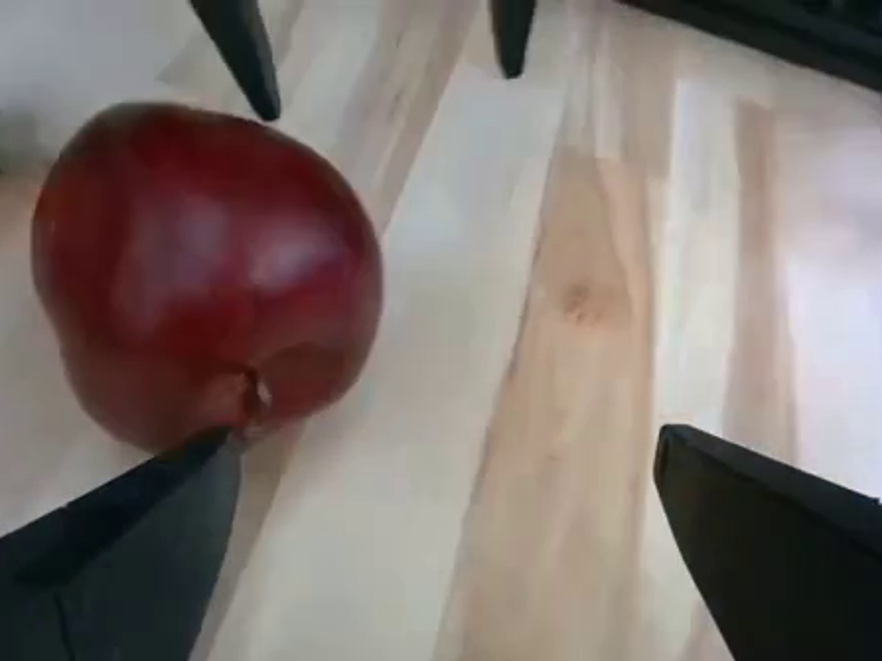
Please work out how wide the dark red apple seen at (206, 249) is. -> Probably around 2.4 inches.
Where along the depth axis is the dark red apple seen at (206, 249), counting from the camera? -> It's about 4.1 inches away.
